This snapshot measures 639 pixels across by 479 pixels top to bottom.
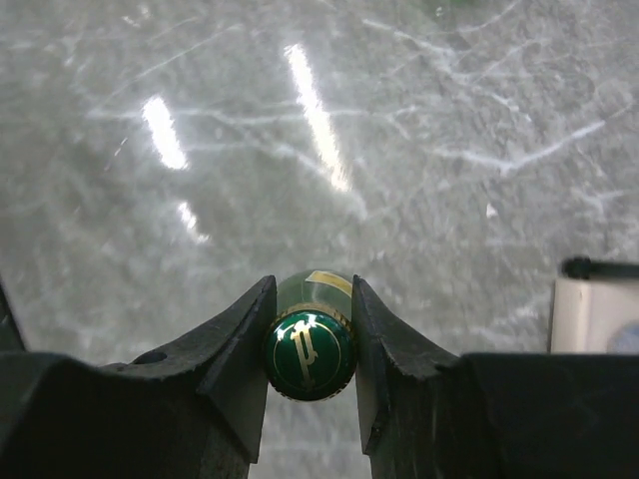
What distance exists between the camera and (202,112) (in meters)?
0.331

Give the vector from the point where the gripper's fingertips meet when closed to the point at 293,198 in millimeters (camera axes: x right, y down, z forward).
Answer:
(-23, -52, 185)

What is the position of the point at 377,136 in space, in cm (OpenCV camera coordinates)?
(4.4, -8.7, 33.5)

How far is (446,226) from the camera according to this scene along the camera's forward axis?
0.339 m

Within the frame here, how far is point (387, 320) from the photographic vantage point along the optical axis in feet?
0.325

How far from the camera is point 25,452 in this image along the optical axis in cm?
3.0

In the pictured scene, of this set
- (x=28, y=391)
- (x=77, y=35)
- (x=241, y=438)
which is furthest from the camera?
(x=77, y=35)

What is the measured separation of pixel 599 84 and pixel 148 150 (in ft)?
1.295

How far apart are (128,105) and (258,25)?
0.129 meters

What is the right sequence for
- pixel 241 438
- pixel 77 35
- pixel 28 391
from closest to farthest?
pixel 28 391, pixel 241 438, pixel 77 35

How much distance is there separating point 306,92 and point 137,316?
23.9 centimetres

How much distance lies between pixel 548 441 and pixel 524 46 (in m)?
0.390

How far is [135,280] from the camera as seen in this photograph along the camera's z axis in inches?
13.09

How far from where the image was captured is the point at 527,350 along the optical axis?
34.3 centimetres

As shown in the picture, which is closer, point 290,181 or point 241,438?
point 241,438

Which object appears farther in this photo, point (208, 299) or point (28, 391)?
point (208, 299)

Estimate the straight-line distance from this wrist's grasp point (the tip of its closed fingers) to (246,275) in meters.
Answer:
0.197

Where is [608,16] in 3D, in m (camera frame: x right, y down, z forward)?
(0.245, -0.193, 0.339)

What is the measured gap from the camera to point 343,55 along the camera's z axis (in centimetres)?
33.3

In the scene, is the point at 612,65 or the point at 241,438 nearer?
the point at 241,438

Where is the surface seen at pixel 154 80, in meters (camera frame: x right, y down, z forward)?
(-0.146, -0.133, 0.329)

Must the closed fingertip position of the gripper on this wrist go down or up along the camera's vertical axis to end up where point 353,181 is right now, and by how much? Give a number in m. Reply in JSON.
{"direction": "up", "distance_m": 0.067}

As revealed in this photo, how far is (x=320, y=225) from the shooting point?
336 millimetres

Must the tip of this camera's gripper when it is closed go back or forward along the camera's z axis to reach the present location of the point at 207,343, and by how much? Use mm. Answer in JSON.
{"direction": "back", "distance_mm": 65}

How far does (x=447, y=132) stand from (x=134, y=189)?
27.2cm

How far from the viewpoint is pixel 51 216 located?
330 millimetres

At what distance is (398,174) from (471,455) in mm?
320
